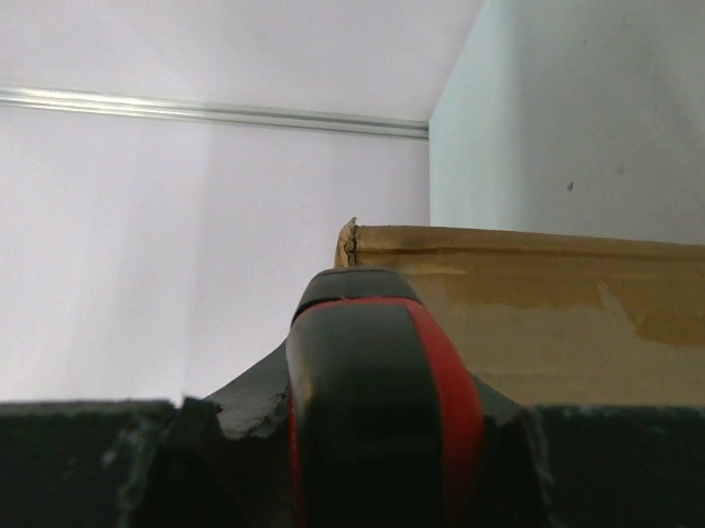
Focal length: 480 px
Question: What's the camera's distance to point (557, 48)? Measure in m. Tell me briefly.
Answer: The camera is separated from point (557, 48) by 0.449m.

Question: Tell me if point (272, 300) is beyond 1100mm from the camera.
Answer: no

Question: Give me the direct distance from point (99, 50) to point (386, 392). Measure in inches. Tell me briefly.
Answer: The Euclidean distance from point (99, 50) to point (386, 392) measures 37.7in.

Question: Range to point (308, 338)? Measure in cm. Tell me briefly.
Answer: Measured from the camera, point (308, 338) is 7.2cm away.

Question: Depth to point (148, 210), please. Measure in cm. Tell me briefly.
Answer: From where the picture was taken, point (148, 210) is about 92.4cm away.

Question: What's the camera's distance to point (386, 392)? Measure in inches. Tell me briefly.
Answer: The distance between the lens and point (386, 392) is 2.3in.

